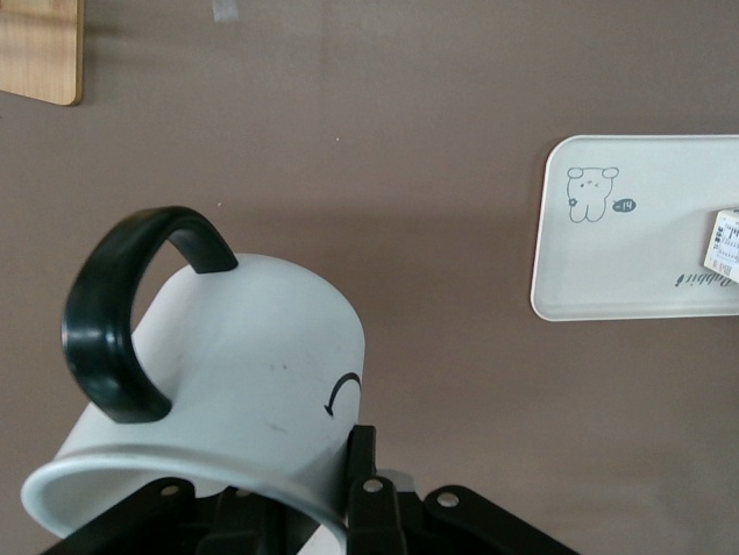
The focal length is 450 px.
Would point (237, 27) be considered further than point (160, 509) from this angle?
Yes

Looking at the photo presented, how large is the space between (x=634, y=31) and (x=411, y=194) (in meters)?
0.279

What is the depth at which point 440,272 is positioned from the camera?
1.742 feet

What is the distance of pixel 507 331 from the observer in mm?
562

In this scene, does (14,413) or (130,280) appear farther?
(14,413)

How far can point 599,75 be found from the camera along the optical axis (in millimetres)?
469

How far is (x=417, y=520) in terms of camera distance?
0.109 meters

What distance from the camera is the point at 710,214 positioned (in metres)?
0.525

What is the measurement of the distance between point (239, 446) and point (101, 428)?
0.035 meters

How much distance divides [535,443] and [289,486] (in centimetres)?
59.9

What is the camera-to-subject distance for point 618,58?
46.4cm

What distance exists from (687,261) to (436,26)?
40.7 cm

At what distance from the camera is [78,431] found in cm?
11.9

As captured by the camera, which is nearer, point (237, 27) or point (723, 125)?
point (237, 27)

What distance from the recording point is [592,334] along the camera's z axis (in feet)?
1.873

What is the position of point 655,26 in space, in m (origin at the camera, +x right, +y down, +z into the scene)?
(0.292, -0.257, 0.456)

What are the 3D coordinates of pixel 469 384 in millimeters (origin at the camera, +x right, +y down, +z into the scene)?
(130, 140, 585)
